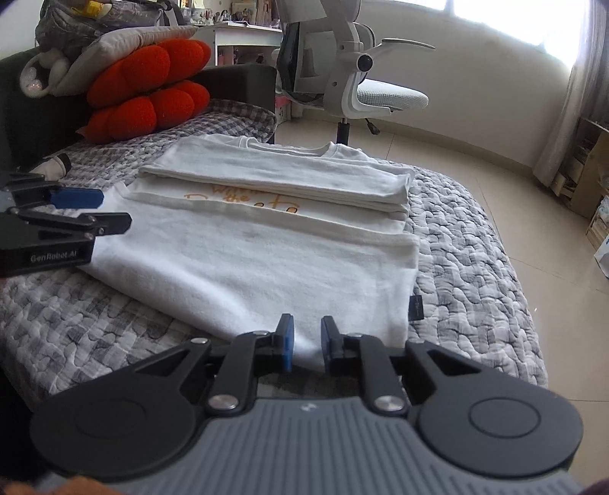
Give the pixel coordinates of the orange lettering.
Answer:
(243, 200)

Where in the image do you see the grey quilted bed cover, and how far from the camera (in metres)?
(468, 244), 0.273 metres

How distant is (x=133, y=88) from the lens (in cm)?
51.6

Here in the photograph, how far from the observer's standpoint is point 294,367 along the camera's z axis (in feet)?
0.53

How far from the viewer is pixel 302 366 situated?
15.6 cm

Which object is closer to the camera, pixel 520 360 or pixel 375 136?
pixel 520 360

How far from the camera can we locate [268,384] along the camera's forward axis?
0.15 meters

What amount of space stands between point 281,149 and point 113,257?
1.003 ft

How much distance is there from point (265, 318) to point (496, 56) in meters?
2.34

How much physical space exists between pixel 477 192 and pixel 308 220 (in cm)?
147.7

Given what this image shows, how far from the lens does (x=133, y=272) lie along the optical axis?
195 mm

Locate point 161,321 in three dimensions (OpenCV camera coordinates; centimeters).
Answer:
(-10.6, 5.1, 18.4)

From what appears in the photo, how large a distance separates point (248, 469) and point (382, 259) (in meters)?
0.20

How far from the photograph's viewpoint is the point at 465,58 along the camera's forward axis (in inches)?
57.24

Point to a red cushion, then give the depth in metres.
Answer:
(147, 68), 0.484 metres

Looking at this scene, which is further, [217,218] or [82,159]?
[82,159]

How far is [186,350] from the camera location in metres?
0.08

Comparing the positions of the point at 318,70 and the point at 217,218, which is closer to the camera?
the point at 217,218

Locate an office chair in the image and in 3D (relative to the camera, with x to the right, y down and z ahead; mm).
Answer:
[353,68], at (133, -516, 665)

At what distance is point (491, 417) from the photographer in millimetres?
43

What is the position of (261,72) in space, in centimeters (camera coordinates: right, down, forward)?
(-13.6, -54.3, 72.4)
